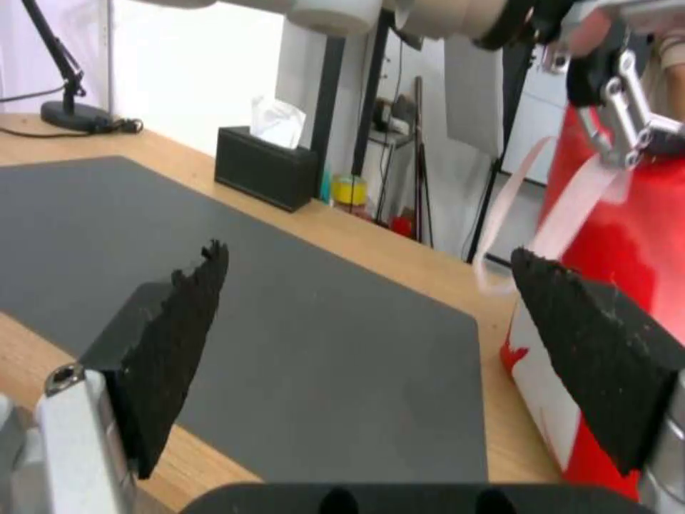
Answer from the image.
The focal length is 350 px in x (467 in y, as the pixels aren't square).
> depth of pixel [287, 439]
320 millimeters
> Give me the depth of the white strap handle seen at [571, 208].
259 millimeters
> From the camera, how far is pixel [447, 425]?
383 millimeters
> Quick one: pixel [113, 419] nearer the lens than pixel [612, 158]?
Yes
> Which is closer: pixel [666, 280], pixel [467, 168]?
Pixel [666, 280]
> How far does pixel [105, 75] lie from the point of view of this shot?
1082 millimeters
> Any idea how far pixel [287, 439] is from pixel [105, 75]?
1166 millimeters
